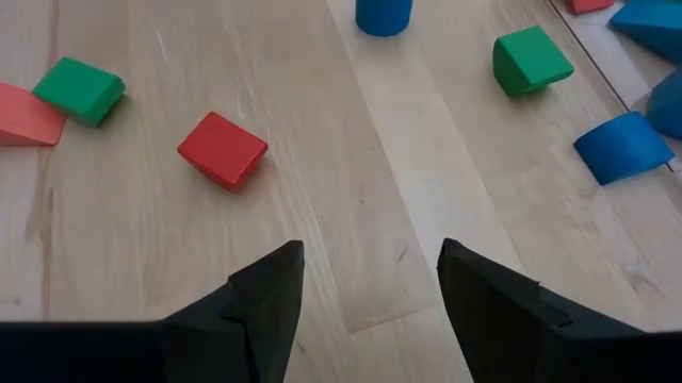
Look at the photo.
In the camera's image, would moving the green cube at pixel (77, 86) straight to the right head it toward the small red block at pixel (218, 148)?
yes

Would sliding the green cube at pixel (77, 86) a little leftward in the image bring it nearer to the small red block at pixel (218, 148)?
no

